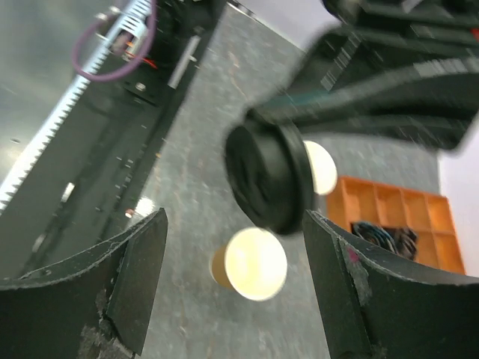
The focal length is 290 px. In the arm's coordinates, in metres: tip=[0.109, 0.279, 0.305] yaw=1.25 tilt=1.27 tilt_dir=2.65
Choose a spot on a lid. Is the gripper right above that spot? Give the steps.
Lid: at (269, 177)
Where the gripper would land: (133, 265)
Error right in the picture: about 0.013 m
Error up in the picture: about 0.020 m
Picture right, in the arm's axes = (cos(yaw), sin(yaw)) = (cos(1.25), sin(1.25)) = (0.315, 0.949)
Picture up, in the arm's axes = (-sin(yaw), cos(yaw)) = (-0.949, 0.315)
Move = error right * picture right + error up * picture up = 0.013 * (0.315, 0.949) + 0.020 * (-0.949, 0.315) = (-0.015, 0.019) m
New position = tip + move = (0.109, 0.279) + (-0.015, 0.019) = (0.094, 0.298) m
Length of the move = sqrt((-0.015)^2 + 0.019^2) = 0.024 m
Lined up (within 0.02 m)? 0.024 >= 0.02, so no
